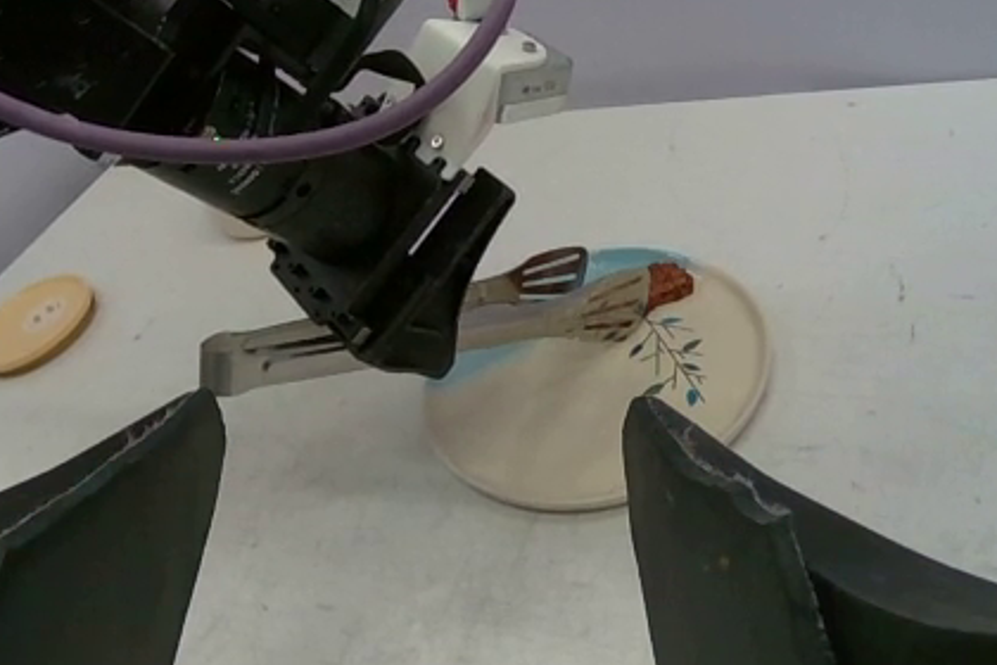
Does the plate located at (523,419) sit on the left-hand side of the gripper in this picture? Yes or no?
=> No.
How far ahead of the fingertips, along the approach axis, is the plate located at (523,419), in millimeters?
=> Still 215 millimeters.
